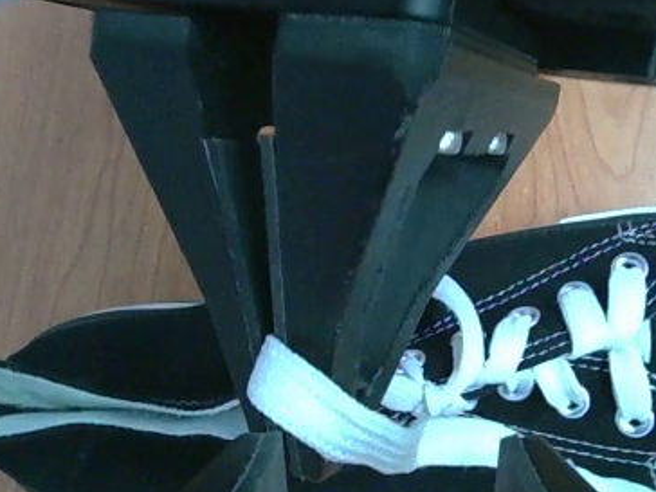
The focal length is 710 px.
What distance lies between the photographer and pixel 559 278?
19.0 cm

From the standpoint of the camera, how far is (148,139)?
103 millimetres

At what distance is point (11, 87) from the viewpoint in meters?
0.279

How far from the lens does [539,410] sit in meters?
0.186

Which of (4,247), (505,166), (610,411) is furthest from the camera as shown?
(4,247)

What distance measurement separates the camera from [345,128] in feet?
0.274

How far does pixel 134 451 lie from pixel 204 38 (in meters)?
0.135

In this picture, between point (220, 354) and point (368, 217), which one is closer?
point (368, 217)

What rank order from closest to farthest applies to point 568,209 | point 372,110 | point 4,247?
point 372,110 < point 568,209 < point 4,247

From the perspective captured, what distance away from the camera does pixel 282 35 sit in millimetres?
82

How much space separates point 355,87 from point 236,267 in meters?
0.039

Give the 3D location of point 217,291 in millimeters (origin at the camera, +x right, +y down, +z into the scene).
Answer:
(-17, 7, 111)

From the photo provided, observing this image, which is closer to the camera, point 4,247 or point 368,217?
point 368,217

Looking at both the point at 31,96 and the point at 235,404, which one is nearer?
the point at 235,404

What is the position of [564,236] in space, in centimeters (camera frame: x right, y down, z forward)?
(6.8, -0.3, 19.8)

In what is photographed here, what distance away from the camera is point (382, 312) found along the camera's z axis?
0.116 meters

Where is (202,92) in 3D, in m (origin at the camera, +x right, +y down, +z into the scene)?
(-0.017, -0.021, 0.096)

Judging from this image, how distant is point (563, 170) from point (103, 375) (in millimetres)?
159

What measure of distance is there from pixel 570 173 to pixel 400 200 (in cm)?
16.5

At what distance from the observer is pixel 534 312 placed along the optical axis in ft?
0.601

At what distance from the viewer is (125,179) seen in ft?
0.855

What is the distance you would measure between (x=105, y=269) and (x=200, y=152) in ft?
0.543

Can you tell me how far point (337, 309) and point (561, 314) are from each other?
10.1cm
